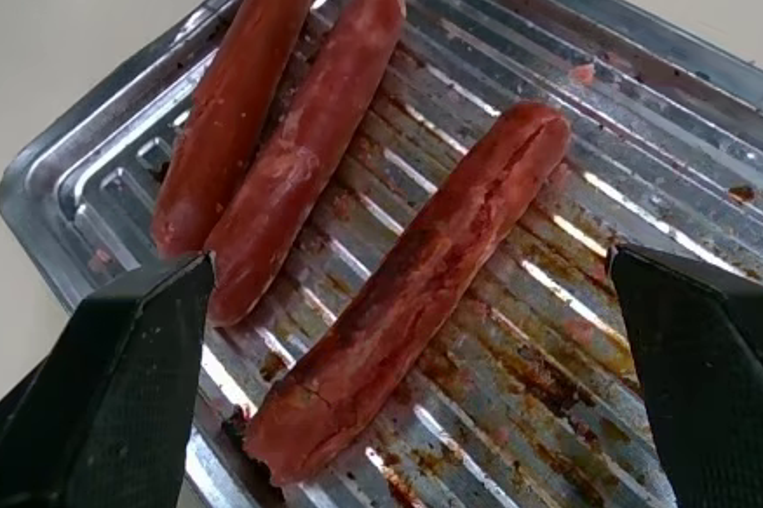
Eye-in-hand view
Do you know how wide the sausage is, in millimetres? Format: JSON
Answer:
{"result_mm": 15}
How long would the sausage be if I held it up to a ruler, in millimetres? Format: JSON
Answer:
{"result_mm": 88}
